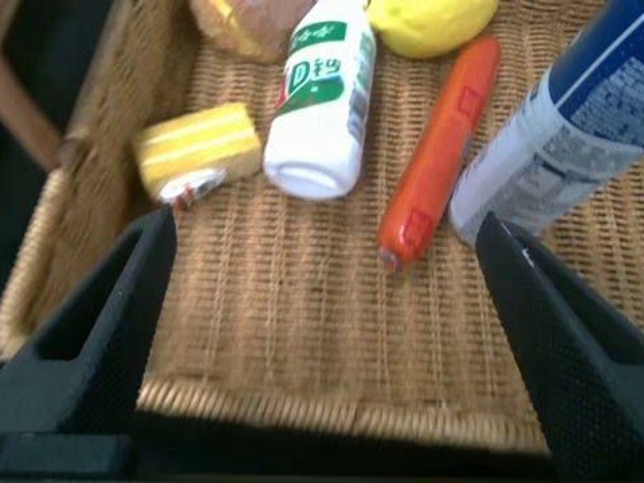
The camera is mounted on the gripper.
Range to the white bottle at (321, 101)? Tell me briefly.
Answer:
The white bottle at (321, 101) sits about 0.223 meters away.
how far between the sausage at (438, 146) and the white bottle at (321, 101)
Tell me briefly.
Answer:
The distance is about 0.069 meters.
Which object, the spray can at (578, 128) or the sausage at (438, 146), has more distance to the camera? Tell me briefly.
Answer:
That's the sausage.
